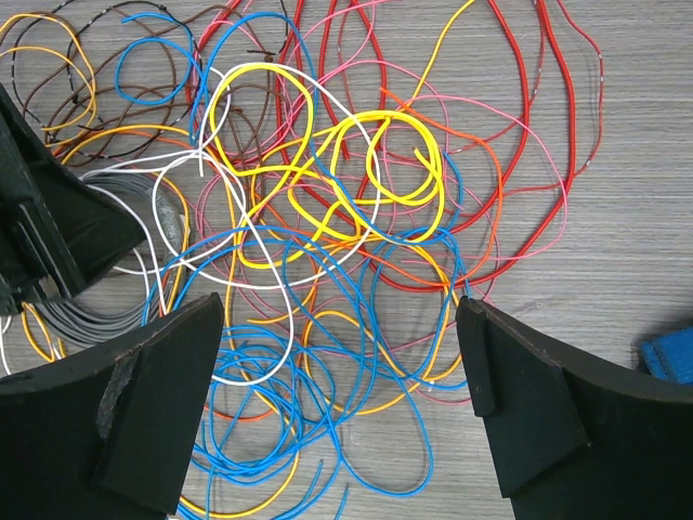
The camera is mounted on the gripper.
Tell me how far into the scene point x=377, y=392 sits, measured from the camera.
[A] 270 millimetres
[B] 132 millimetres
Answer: A
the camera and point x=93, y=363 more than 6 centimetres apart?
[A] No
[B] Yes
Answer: B
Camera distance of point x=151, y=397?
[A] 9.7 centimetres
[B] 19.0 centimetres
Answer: A
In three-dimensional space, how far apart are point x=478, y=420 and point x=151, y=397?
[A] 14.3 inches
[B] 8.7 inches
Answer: B
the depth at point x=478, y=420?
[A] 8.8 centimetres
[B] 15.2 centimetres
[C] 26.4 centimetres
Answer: C
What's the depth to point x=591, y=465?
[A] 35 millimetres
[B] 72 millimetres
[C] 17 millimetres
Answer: B
